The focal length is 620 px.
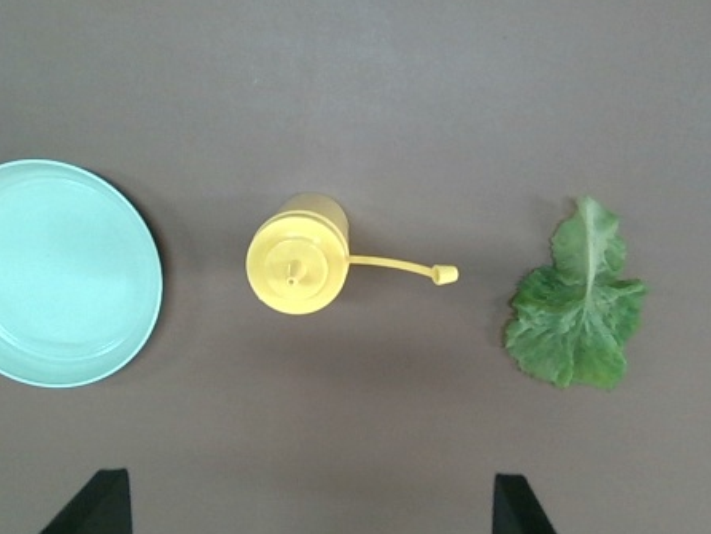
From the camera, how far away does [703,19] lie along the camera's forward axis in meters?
0.50

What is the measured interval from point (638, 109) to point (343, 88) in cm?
24.7

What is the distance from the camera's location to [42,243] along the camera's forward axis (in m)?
0.54

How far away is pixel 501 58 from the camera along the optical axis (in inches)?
19.91

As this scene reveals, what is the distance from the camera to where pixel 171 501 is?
0.59m

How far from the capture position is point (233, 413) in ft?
1.88

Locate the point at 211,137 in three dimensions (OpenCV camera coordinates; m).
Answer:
(-0.122, -0.109, 0.523)

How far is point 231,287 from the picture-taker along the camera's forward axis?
1.799 feet

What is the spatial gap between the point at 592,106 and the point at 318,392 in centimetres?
34.6

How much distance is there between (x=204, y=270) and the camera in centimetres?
54.6

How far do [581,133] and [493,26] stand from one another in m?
0.12

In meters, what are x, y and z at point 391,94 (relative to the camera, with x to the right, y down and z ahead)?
(0.030, -0.143, 0.513)

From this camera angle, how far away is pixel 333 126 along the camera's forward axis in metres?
0.52

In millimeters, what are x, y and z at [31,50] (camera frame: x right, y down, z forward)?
(-271, -181, 512)

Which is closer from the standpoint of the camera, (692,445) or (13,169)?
(13,169)

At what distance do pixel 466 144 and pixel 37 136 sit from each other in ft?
1.20

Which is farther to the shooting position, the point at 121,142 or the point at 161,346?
the point at 161,346

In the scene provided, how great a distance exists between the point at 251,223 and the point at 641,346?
1.200ft

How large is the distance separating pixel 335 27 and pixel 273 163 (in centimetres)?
12.2

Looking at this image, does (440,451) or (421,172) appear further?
(440,451)

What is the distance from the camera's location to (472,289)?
54.5 centimetres
